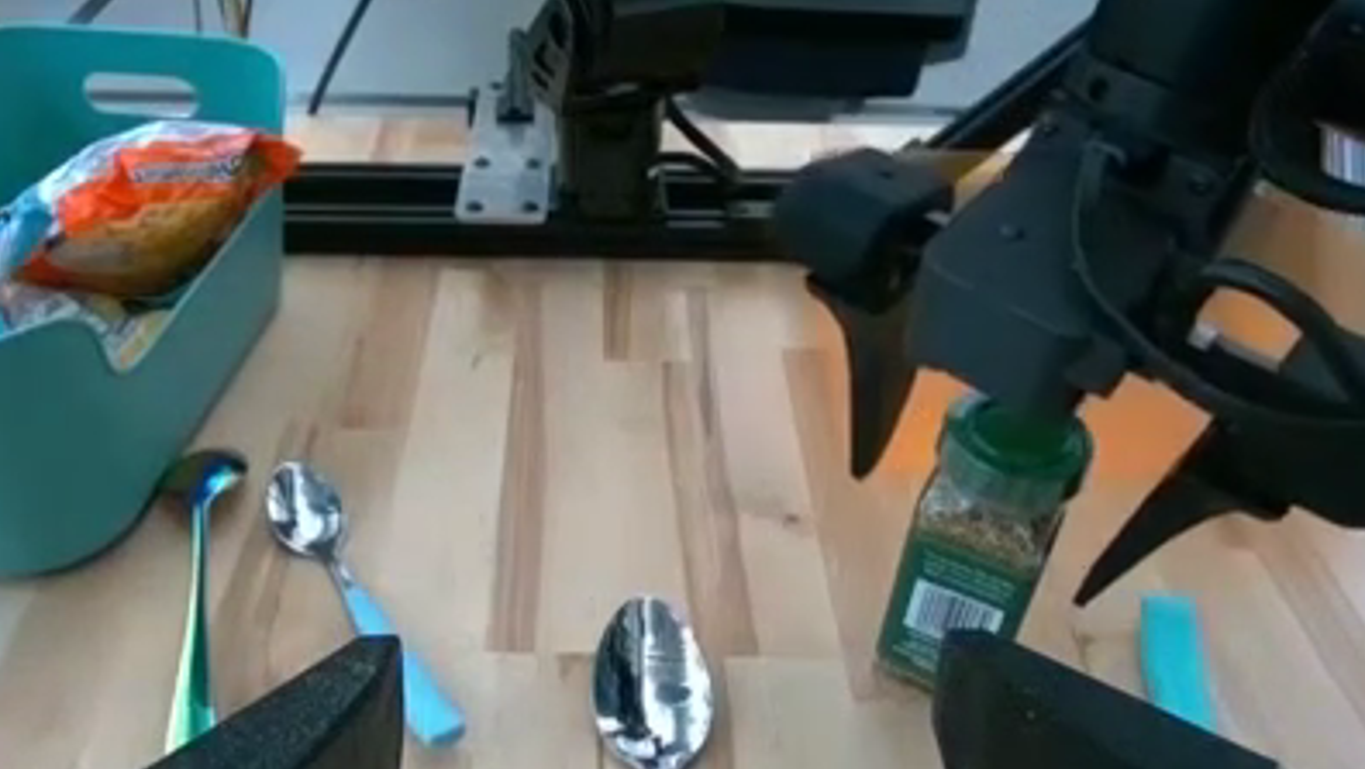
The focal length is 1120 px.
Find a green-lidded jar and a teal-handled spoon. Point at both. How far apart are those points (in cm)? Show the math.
Green-lidded jar: at (1011, 456), depth ≈ 32.8 cm
Teal-handled spoon: at (205, 474), depth ≈ 46.0 cm
Gap across the image ≈ 28.1 cm
Depth gap = 46.0 − 32.8 = 13.2 cm
Straight-line distance = √(gap across the image² + depth gap²) = √(28.1² + 13.2²) = 31.0 cm
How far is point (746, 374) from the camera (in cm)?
53.6
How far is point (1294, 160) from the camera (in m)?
0.26
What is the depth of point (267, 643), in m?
0.41
